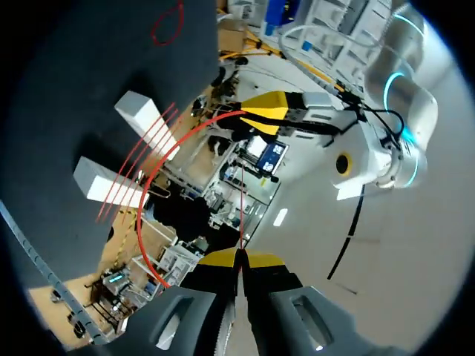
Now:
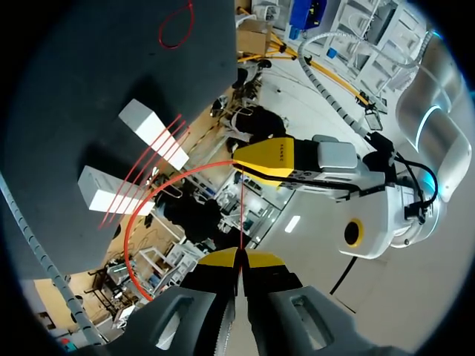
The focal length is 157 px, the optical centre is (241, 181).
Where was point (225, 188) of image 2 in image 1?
[211, 186]
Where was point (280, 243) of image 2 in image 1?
[270, 238]
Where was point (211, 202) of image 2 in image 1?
[200, 199]
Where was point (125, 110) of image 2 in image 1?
[120, 101]
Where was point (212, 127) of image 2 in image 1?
[193, 127]
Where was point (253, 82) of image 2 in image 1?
[231, 80]
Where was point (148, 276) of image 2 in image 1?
[143, 284]
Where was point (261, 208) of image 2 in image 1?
[248, 204]
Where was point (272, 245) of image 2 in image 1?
[262, 240]
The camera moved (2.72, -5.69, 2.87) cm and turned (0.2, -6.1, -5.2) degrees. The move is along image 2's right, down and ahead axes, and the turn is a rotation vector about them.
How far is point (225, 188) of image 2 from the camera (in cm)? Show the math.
In image 1: (211, 186)
Lens distortion: small
Without the rotation = (211, 186) rotated by (-0.2, 6.1, 5.2) degrees = (228, 185)
Parallax in x = 228 - 225 = 3 px, too small to triangulate
Depth by eye ≈ 205.5 cm
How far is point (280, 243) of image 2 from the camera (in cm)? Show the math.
In image 1: (270, 238)
Lens distortion: too large to triangulate
Depth by eye ≈ 443.9 cm
